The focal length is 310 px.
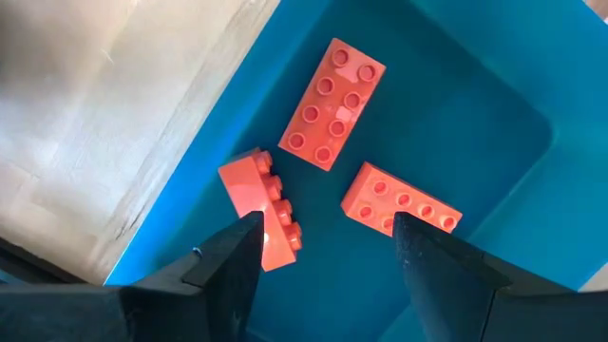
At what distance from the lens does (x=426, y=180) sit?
0.650ft

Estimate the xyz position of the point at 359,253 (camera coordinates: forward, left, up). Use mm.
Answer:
(209, -37, -54)

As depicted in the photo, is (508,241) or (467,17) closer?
(467,17)

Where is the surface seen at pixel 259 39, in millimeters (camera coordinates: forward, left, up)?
(166, 25, 73)

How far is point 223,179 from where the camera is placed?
161mm

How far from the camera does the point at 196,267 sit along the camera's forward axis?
66 mm

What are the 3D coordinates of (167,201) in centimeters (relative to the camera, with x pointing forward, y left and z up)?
(19.4, 8.7, -1.8)

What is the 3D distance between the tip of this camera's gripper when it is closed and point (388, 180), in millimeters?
75

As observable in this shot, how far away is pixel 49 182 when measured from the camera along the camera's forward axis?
190mm

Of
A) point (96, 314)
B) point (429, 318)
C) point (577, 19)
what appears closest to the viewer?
point (96, 314)

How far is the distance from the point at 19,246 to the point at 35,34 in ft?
0.440

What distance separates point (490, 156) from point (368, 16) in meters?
0.116

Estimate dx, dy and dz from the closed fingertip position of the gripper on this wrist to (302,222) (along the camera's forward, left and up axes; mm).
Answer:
(93, 12, -13)

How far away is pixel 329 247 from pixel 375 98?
0.332 ft

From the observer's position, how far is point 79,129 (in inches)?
7.17

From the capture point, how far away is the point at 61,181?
19.0cm

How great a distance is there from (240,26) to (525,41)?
150 mm

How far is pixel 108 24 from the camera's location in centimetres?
16.8

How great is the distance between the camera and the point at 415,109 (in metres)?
0.187

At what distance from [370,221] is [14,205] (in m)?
0.223

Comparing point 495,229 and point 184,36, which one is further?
point 495,229

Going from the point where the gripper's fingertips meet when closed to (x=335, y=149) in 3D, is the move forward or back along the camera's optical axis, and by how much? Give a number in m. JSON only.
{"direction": "forward", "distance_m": 0.060}

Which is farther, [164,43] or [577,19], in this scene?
[164,43]

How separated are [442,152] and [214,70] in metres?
0.147

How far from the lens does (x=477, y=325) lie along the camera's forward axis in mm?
64

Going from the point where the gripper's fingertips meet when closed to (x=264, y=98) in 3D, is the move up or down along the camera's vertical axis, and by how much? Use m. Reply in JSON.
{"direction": "up", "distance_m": 0.064}

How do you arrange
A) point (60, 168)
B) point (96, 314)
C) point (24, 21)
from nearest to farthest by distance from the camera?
1. point (96, 314)
2. point (24, 21)
3. point (60, 168)
